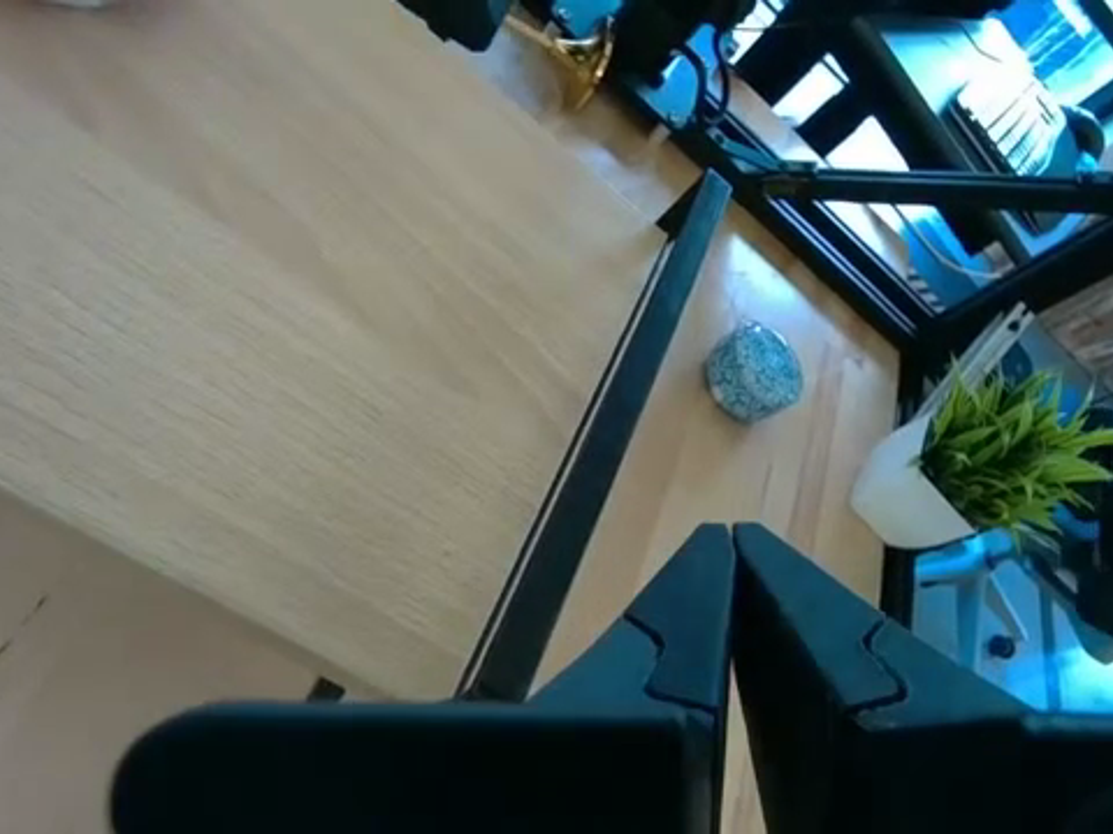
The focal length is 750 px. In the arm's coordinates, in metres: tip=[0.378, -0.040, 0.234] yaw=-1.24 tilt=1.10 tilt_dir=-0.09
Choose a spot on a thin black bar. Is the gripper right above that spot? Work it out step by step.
Thin black bar: pixel (522, 617)
Going straight down, the gripper lands at: (520, 655)
Error right in the picture ≈ -0.001 m
Error up in the picture ≈ 0.008 m
Picture right, in the arm's axes = (cos(yaw), sin(yaw)) = (cos(-1.24), sin(-1.24)) = (0.325, -0.946)
Picture up, in the arm's axes = (-sin(yaw), cos(yaw)) = (0.946, 0.325)
Move = error right * picture right + error up * picture up = -0.001 * (0.325, -0.946) + 0.008 * (0.946, 0.325) = (0.007, 0.004) m
New position = tip + move = (0.378, -0.040) + (0.007, 0.004) = (0.385, -0.036) m
Distance to move = sqrt(0.007^2 + 0.004^2) = 0.008 m
Lined up (within 0.02 m)? 0.008 < 0.02, so yes
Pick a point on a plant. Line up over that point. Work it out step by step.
Plant: pixel (1007, 466)
Going straight down, the gripper lands at: (520, 655)
Error right in the picture ≈ 0.347 m
Error up in the picture ≈ 0.194 m
Picture right, in the arm's axes = (cos(yaw), sin(yaw)) = (cos(-1.24), sin(-1.24)) = (0.325, -0.946)
Picture up, in the arm's axes = (-sin(yaw), cos(yaw)) = (0.946, 0.325)
Move = error right * picture right + error up * picture up = 0.347 * (0.325, -0.946) + 0.194 * (0.946, 0.325) = (0.296, -0.265) m
New position = tip + move = (0.378, -0.040) + (0.296, -0.265) = (0.674, -0.305) m
Distance to move = sqrt(0.296^2 + (-0.265)^2) = 0.397 m
Lined up before moving (within 0.02 m)? 0.397 >= 0.02, so no
